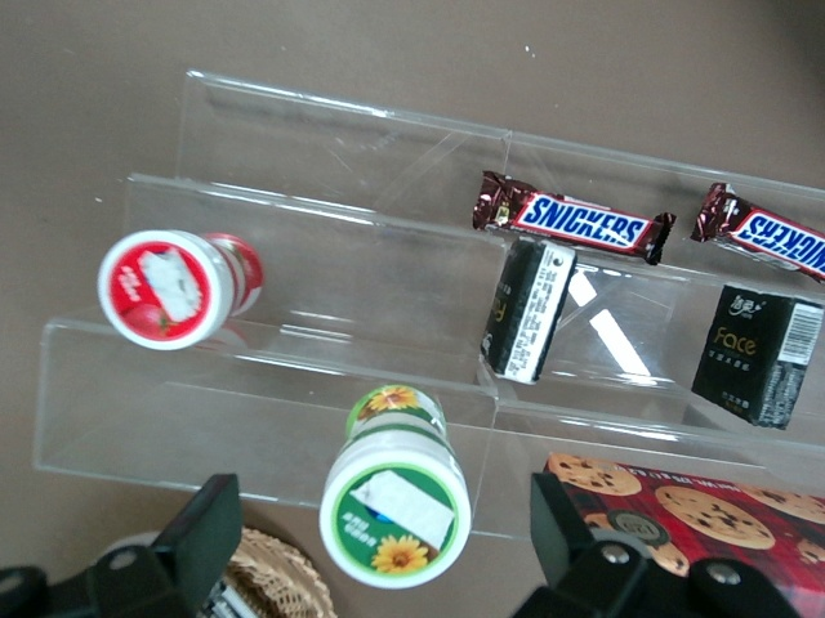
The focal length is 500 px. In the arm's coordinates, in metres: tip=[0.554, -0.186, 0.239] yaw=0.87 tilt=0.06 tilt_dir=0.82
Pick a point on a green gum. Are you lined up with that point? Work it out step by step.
Green gum: pixel (393, 504)
Where the gripper would land: (388, 445)
Gap right in the picture ≈ 0.001 m
Gap up in the picture ≈ -0.019 m
Picture right, in the arm's axes = (cos(yaw), sin(yaw)) = (cos(0.87), sin(0.87)) = (0.645, 0.764)
Picture up, in the arm's axes = (-sin(yaw), cos(yaw)) = (-0.764, 0.645)
Move = gap right × picture right + gap up × picture up = 0.001 × (0.645, 0.764) + (-0.019) × (-0.764, 0.645) = (0.015, -0.011) m
Goal = tip + move = (0.554, -0.186) + (0.015, -0.011) = (0.569, -0.197) m
Length of the move = √(0.015² + (-0.011)²) = 0.019 m
Lined up (within 0.02 m)? 0.019 < 0.02, so yes
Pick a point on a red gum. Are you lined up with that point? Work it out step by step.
Red gum: pixel (174, 290)
Where the gripper would land: (388, 445)
Gap right in the picture ≈ -0.094 m
Gap up in the picture ≈ 0.056 m
Picture right, in the arm's axes = (cos(yaw), sin(yaw)) = (cos(0.87), sin(0.87)) = (0.645, 0.764)
Picture up, in the arm's axes = (-sin(yaw), cos(yaw)) = (-0.764, 0.645)
Move = gap right × picture right + gap up × picture up = -0.094 × (0.645, 0.764) + 0.056 × (-0.764, 0.645) = (-0.103, -0.036) m
Goal = tip + move = (0.554, -0.186) + (-0.103, -0.036) = (0.451, -0.222) m
Length of the move = √((-0.103)² + (-0.036)²) = 0.109 m
Lined up (within 0.02 m)? 0.109 ≥ 0.02, so no
